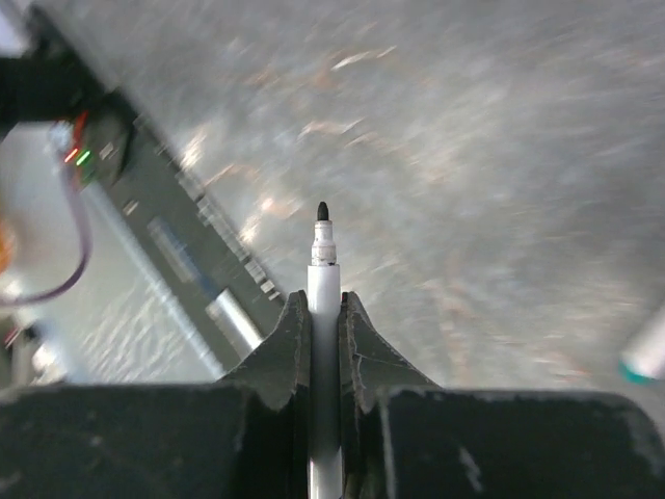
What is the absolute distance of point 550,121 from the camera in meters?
0.18

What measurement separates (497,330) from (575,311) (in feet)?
0.12

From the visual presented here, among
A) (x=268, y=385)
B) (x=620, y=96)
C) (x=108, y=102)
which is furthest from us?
(x=108, y=102)

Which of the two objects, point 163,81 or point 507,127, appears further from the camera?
point 163,81

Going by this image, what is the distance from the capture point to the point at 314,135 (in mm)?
264

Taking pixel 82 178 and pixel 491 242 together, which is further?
pixel 82 178

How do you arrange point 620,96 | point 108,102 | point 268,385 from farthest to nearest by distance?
point 108,102, point 620,96, point 268,385

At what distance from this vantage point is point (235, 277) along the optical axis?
0.35 meters

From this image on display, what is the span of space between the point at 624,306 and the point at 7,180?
29.14 inches

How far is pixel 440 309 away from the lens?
238mm

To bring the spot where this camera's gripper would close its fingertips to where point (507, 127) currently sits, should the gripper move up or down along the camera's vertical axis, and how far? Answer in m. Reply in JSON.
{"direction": "up", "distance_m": 0.070}

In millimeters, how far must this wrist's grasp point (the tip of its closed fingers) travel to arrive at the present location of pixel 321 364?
62

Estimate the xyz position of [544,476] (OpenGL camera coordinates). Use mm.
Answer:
(15, -16, -30)

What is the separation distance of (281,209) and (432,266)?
0.11 meters

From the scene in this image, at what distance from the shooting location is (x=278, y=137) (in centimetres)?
28.3

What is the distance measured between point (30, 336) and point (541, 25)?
31.99 inches

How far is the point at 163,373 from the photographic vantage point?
0.46 meters

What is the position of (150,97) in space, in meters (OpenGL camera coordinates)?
(-0.147, 0.123, -0.362)

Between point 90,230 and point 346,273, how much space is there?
351 millimetres

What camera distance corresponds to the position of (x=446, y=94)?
8.20 inches

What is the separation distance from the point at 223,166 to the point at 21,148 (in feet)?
1.32

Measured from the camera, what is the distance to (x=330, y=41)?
241 mm

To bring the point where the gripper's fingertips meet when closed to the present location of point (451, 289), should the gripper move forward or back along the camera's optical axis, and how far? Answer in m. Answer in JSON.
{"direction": "forward", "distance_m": 0.082}

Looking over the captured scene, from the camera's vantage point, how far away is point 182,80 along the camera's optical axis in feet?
1.08

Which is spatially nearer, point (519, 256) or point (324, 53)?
point (519, 256)

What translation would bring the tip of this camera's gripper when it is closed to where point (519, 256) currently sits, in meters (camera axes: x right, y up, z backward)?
(0.087, 0.014, -0.056)

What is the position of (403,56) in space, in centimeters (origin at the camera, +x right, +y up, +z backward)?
(3.5, 9.3, -21.7)
